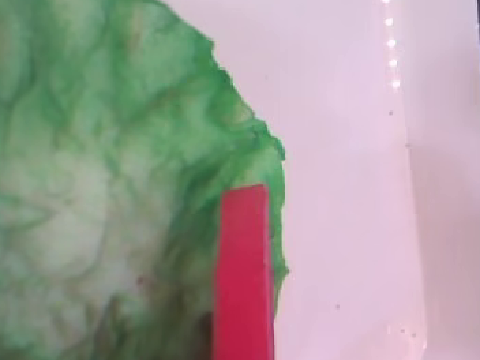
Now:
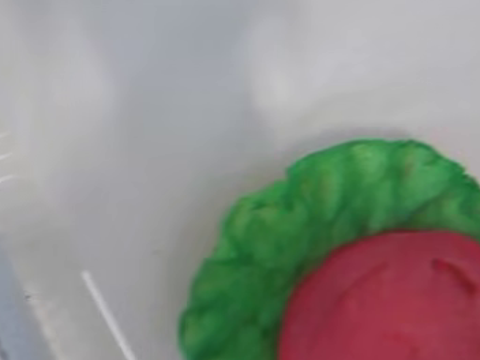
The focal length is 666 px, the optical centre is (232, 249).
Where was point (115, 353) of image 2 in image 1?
out of view
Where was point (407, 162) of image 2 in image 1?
[132, 24]
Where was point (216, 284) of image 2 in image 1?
out of view
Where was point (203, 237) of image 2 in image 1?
out of view
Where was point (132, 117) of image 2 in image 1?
out of view
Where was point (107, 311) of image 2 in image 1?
out of view
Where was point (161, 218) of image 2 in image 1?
out of view
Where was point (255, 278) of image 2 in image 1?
out of view
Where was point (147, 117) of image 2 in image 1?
out of view
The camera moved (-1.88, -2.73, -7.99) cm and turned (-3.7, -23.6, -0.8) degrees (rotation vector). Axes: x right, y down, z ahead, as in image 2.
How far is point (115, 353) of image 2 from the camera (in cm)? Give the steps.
Same point in image 1: out of view, so can't triangulate
Depth ≈ 22.3 cm
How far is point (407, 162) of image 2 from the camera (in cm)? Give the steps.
Same point in image 1: (132, 24)
Lens distortion: small
Corrected for the turn = (132, 24) rotated by (3.7, 23.6, 0.8) degrees = (416, -31)
Parallax in y = -31 - 162 = -193 px
Pixels from centre = -31 - 249 = -280 px
Depth = (focal length * move down - pixels from centre * move ahead) / parallax = (666 * (-2.73) - (-280) * (-7.99)) / (-193) = (-1818.18 - 2237.2) / (-193) = -4055.38 / (-193) = 21.0 cm
